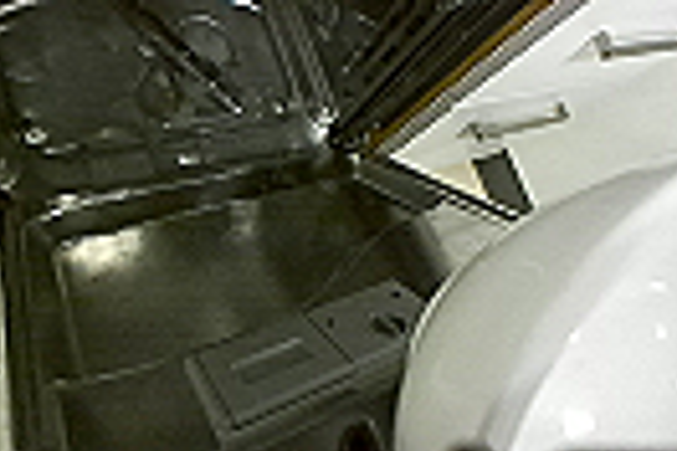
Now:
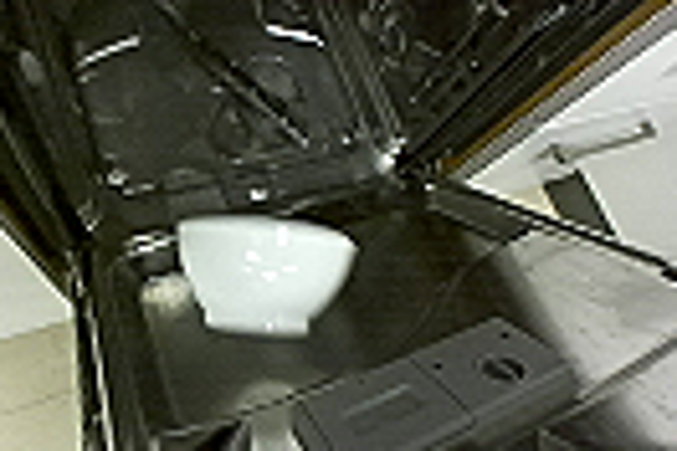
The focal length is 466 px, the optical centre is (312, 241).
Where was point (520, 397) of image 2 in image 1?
[398, 349]
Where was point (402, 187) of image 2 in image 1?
[332, 157]
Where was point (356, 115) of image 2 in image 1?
[289, 83]
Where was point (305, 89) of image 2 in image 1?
[238, 53]
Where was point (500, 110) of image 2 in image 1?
[423, 84]
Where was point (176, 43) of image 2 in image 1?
out of view
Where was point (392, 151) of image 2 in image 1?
[325, 121]
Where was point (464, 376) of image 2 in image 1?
[352, 331]
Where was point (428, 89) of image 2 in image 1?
[358, 61]
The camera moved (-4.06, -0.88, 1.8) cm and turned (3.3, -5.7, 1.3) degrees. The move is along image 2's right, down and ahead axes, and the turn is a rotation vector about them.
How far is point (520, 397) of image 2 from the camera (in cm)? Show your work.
In image 1: (398, 349)
Lens distortion: small
With the camera's turn undone = (398, 349) rotated by (-3.3, 5.7, -1.3) degrees = (452, 378)
Disparity in x = 452 - 520 = -68 px
Pixels from centre = 452 - 312 = 140 px
Depth = (focal length * move right - pixels from centre * move ahead) / disparity = (466 * (-4.06) - 140 * 1.8) / (-68) = (-1891.96 - 252) / (-68) = -2143.96 / (-68) = 31.5 cm
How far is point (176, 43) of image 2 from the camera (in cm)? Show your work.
In image 1: out of view, so can't triangulate
Estimated depth: about 82.3 cm
